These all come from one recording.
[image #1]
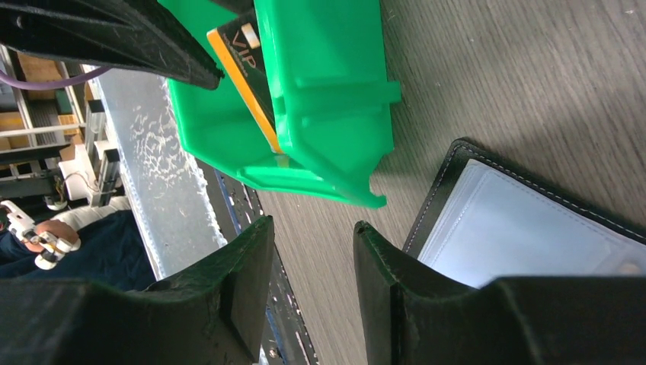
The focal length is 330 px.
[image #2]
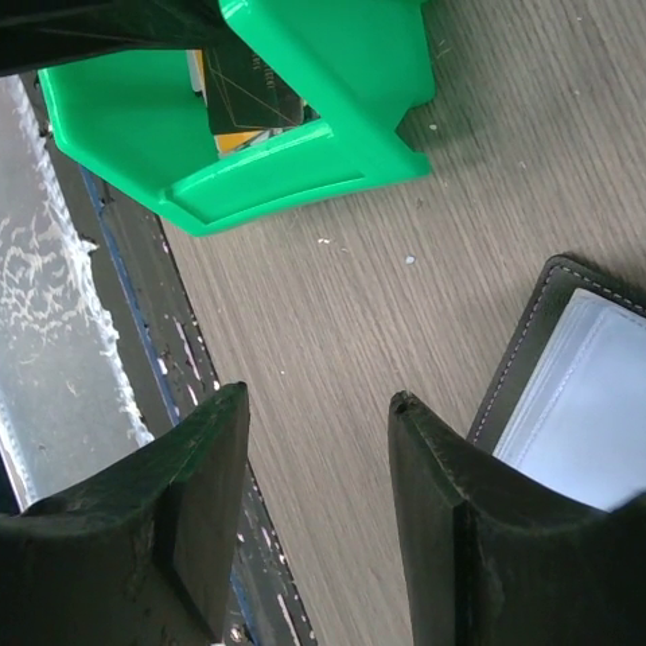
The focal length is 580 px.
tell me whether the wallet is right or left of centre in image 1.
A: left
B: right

B

